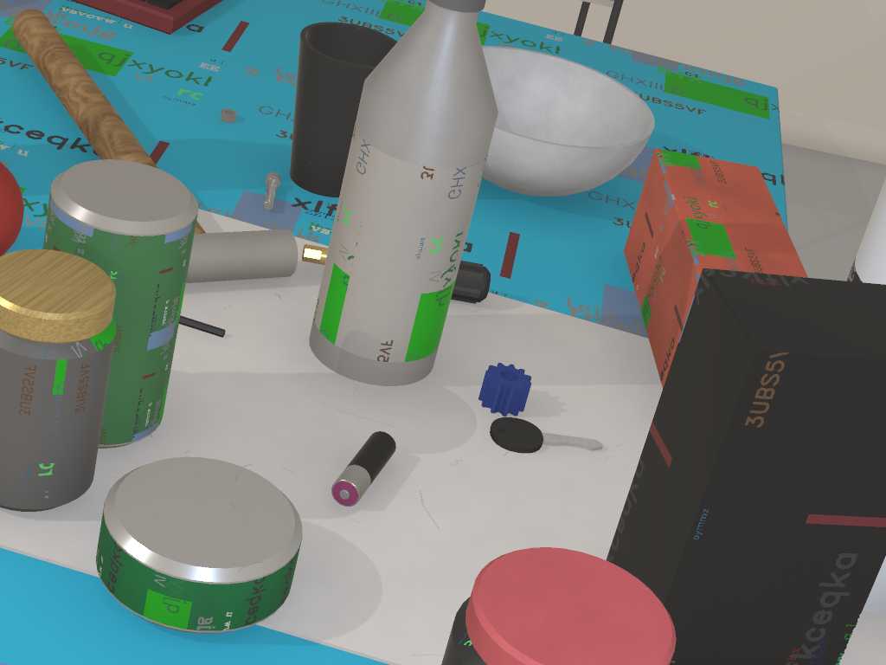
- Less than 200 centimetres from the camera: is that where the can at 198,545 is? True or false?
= true
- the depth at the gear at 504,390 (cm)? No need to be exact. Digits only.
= 97
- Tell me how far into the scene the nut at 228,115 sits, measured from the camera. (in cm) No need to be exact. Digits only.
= 120
